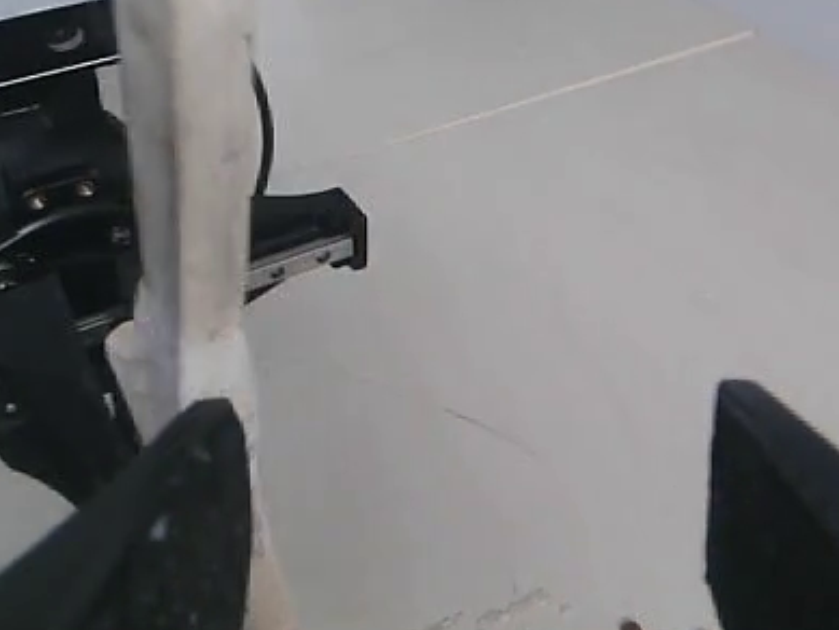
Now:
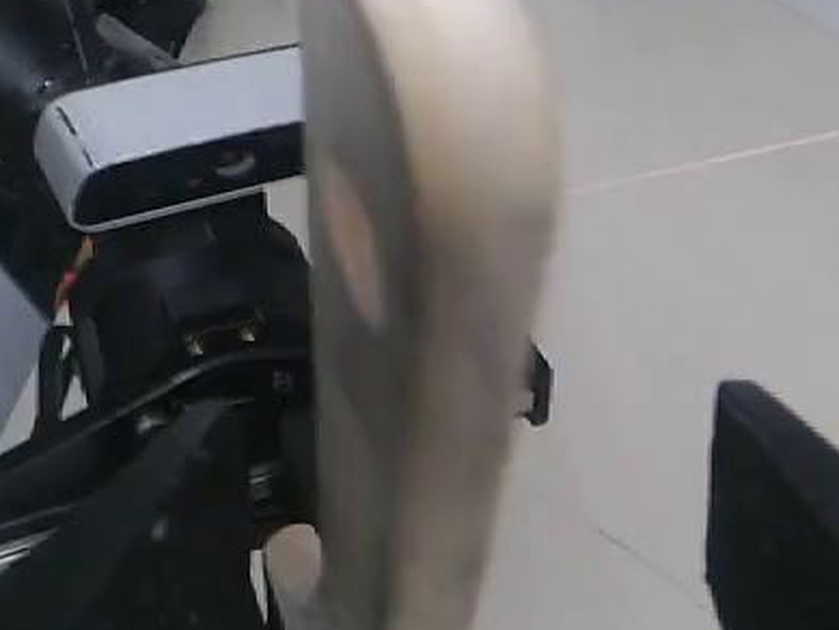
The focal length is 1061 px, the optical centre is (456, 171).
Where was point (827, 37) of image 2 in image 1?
out of view
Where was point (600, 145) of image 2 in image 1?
[444, 91]
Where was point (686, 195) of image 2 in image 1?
[524, 127]
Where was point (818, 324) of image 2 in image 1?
[641, 224]
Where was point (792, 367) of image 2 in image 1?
[619, 262]
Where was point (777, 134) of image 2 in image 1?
[604, 67]
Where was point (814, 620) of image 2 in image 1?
on the gripper
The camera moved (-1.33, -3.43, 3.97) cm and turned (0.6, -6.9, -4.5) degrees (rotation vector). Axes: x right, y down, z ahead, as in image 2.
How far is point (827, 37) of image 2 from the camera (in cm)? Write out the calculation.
In image 1: out of view, so can't triangulate
Estimated depth ≈ 95.2 cm
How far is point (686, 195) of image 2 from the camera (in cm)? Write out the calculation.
In image 1: (524, 127)
Lens distortion: small
Corrected for the turn = (524, 127) rotated by (-0.6, 6.9, 4.5) degrees = (657, 148)
Parallax in y = 148 - 195 = -47 px
Pixels from centre = 148 - 171 = -23 px
Depth = (focal length * move down - pixels from centre * move ahead) / parallax = (1061 * (-3.43) - (-23) * 3.97) / (-47) = (-3639.23 - (-91.31)) / (-47) = -3547.92 / (-47) = 75.5 cm
